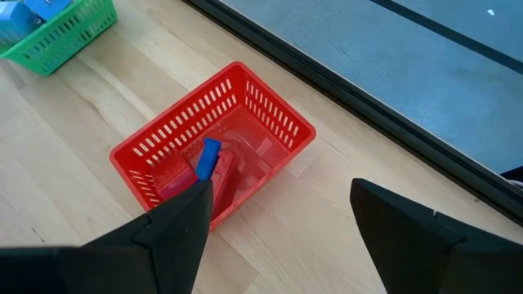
Q1. What forward distance along the gripper's pointing direction separates the fingertips from the green basket at 53,43?
[1] 24.3 cm
[2] 48.6 cm
[3] 194.8 cm
[4] 97.3 cm
A1. 1

Q2. Give the along-axis distance from the fingertip plane to the red basket at 233,111.
[1] 31.5 cm
[2] 13.0 cm
[3] 20.2 cm
[4] 8.3 cm
A2. 3

Q3. Align with the red basket at 233,111: left or right?
[1] right
[2] left
A3. 2

